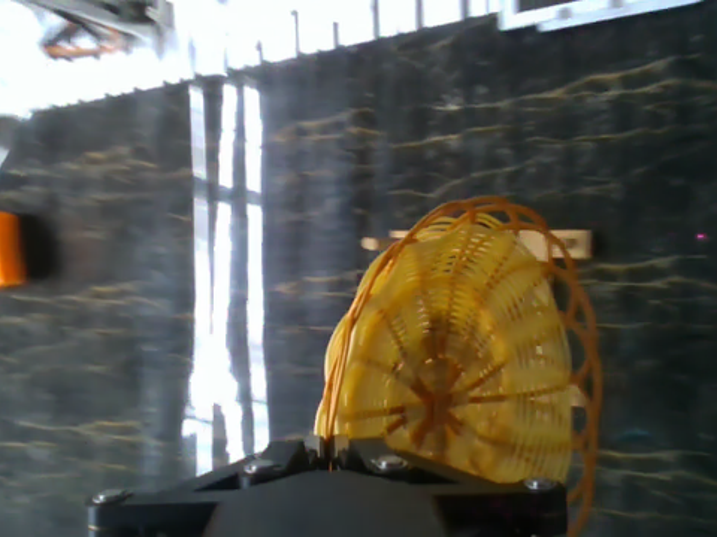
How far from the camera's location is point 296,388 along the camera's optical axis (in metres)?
0.642

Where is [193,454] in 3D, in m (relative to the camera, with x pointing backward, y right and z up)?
(-0.693, -0.170, -0.191)

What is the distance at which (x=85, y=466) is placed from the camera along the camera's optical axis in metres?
0.755

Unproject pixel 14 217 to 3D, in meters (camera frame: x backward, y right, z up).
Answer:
(-0.784, -0.404, 0.060)

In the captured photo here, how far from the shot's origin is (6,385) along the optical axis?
2.628ft

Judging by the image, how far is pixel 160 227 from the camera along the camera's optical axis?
70.3cm

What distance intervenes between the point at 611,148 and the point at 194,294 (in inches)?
16.31

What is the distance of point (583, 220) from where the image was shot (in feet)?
1.737

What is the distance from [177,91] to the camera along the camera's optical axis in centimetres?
69.0

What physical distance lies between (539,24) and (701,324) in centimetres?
25.7

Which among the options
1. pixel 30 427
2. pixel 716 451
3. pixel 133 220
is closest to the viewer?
pixel 716 451

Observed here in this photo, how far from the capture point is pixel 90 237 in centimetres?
74.3

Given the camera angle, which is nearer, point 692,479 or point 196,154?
point 692,479

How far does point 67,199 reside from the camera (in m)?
0.755

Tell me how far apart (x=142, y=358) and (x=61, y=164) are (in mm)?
242

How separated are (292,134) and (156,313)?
24.3 cm

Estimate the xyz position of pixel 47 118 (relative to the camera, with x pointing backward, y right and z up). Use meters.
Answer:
(-0.766, -0.357, 0.172)

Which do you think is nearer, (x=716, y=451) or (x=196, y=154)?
(x=716, y=451)

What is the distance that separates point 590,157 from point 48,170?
58.6 cm

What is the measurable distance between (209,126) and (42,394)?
378 mm

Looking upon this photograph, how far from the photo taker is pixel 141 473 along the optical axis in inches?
28.45

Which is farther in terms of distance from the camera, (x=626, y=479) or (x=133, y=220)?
(x=133, y=220)

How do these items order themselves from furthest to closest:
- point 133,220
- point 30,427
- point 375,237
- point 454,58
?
point 30,427
point 133,220
point 375,237
point 454,58
